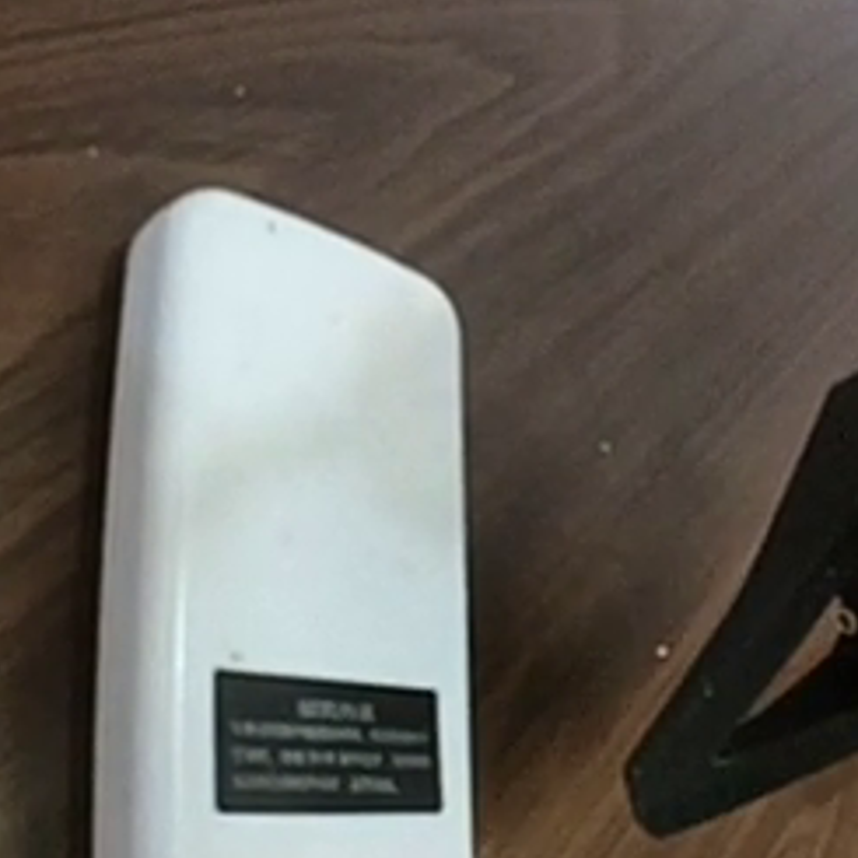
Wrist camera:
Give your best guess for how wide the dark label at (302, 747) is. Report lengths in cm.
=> Roughly 1.6 cm.
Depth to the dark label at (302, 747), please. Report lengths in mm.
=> Roughly 142 mm.
